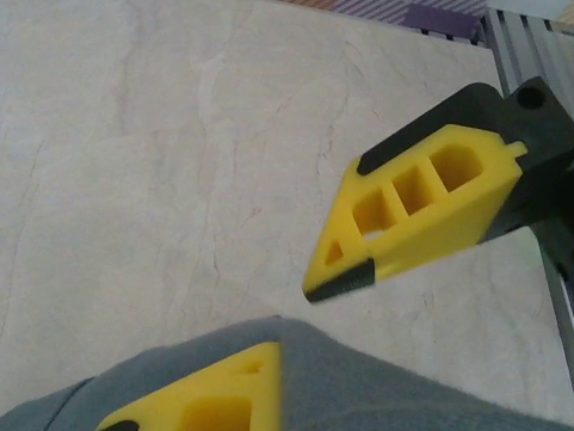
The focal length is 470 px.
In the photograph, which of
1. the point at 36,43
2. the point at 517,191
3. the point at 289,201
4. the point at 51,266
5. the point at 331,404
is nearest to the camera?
the point at 331,404

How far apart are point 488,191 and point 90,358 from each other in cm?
24.2

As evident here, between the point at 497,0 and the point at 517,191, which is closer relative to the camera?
the point at 517,191

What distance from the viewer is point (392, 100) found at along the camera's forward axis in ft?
1.40

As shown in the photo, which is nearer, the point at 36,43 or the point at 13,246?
the point at 13,246

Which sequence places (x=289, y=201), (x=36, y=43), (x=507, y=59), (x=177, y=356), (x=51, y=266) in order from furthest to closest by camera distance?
(x=507, y=59) → (x=36, y=43) → (x=289, y=201) → (x=51, y=266) → (x=177, y=356)

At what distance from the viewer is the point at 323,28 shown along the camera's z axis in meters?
0.47

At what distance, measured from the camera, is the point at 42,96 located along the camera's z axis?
1.183ft

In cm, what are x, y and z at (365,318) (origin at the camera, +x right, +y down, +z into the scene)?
(5.1, 6.7, 31.0)

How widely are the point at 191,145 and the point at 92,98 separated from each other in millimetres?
91

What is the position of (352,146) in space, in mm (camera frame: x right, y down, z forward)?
(55, -58, 389)

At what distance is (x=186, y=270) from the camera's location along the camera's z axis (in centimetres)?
30.6

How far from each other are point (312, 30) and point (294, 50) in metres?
0.04

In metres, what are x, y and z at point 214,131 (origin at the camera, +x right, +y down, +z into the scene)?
(-0.058, -0.067, 0.371)

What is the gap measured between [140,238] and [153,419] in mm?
260

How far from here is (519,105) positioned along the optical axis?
11.0 centimetres

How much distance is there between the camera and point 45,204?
0.31m

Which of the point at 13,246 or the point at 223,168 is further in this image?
the point at 223,168

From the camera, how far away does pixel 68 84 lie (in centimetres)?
37.1

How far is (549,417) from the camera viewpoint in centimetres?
29.6

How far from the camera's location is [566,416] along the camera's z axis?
298 millimetres

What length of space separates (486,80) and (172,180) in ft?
1.08

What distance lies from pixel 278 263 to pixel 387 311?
79 millimetres
